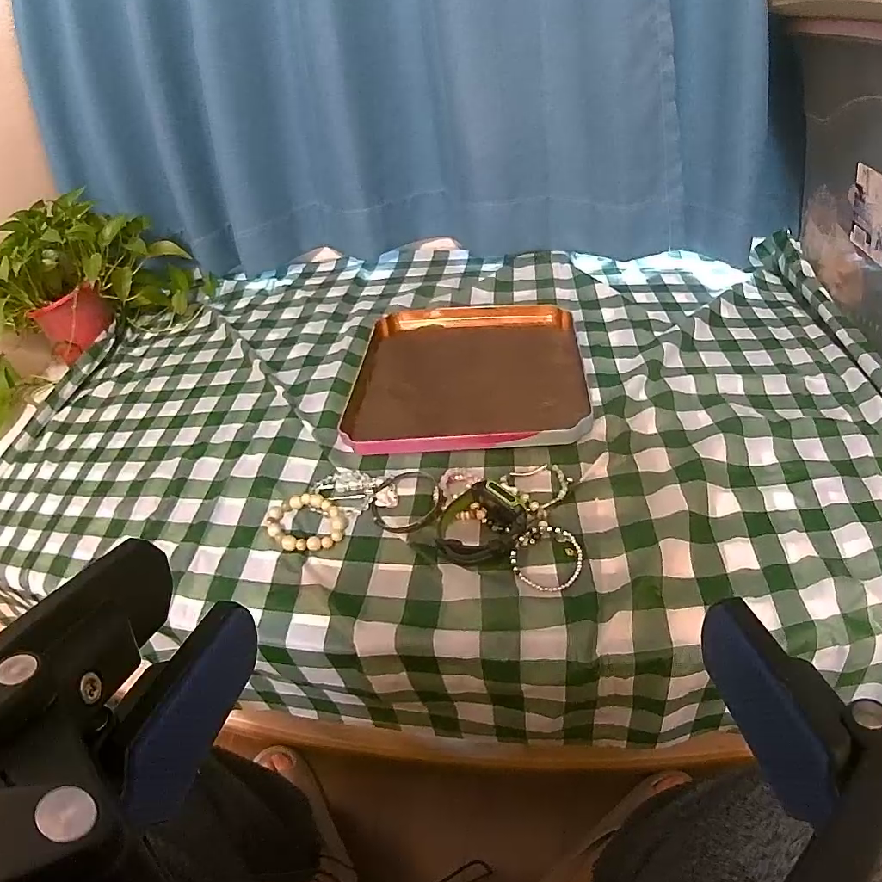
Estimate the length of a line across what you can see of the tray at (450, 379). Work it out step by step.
Physical size ~ 25.6 cm
Edges: (353, 385), (584, 371)
Size in the image = sqrt((584 - 353)**2 + (385 - 371)**2) = 231 px
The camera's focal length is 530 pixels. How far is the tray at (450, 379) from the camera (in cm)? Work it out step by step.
Depth = focal length * physical size / size in the image = 530 * 25.6 / 231 = 58.7 cm
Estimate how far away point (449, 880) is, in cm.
57.5
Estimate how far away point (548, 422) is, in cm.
51.2
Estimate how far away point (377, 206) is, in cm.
75.9
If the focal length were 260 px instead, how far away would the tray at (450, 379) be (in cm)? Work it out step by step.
Depth = focal length * physical size / size in the image = 260 * 25.6 / 231 = 28.8 cm
